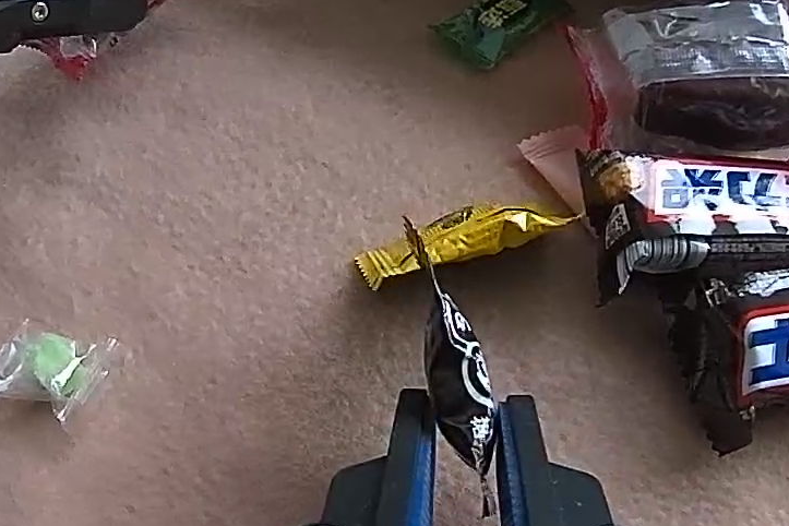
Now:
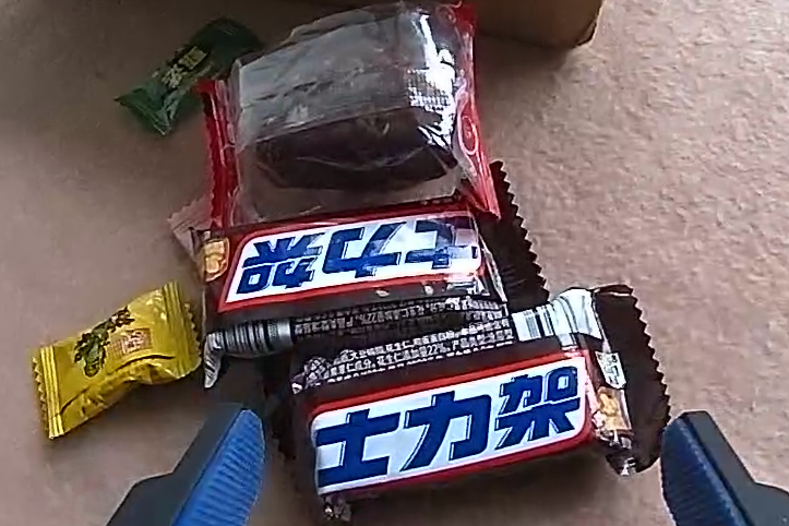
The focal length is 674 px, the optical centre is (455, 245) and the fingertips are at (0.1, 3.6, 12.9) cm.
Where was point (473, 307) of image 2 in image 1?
out of view
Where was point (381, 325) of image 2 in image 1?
[772, 255]
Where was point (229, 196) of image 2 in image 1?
[603, 129]
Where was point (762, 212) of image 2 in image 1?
out of view
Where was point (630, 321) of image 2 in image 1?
out of view
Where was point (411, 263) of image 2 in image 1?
out of view
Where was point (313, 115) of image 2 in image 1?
[716, 68]
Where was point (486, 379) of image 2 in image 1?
out of view
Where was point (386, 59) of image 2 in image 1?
[773, 35]
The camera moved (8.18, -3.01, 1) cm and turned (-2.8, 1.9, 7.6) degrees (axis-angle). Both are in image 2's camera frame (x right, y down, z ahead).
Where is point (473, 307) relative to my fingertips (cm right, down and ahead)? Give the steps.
Match in image 1: out of view, so can't triangulate
Depth by eye: about 13.9 cm
Right of the camera = (x - centre x) * depth / focal length = (473 - 455) * 13.9 / 674 = 0.4 cm
Down from the camera = (y - centre y) * depth / focal length = (307 - 245) * 13.9 / 674 = 1.3 cm
From the fingertips = (right, down, depth) - fingertips = (0.4, 1.3, 13.9) - (0.1, 3.6, 12.9) = (0.3, -2.3, 1.0) cm
Would the fingertips close on that exact spot? no
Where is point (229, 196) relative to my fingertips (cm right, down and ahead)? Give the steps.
Match in image 1: (603, 129)
Lens distortion: small
With the camera's turn undone = (603, 129) rotated by (2.8, -1.9, -7.6) degrees = (562, 78)
Parallax in x = 562 - 229 = 333 px
Pixels from centre = 562 - 455 = 107 px
Depth = (focal length * move right - pixels from centre * move ahead) / parallax = (674 * 8.18 - 107 * 1) / 333 = (5513.32 - 107) / 333 = 5406.32 / 333 = 16.2 cm
Right of the camera: about -5.7 cm
Down from the camera: about -1.2 cm
From the fingertips = (right, down, depth) - fingertips = (-5.7, -1.2, 16.2) - (0.1, 3.6, 12.9) = (-5.8, -4.8, 3.3) cm
Would the fingertips close on that exact spot? no
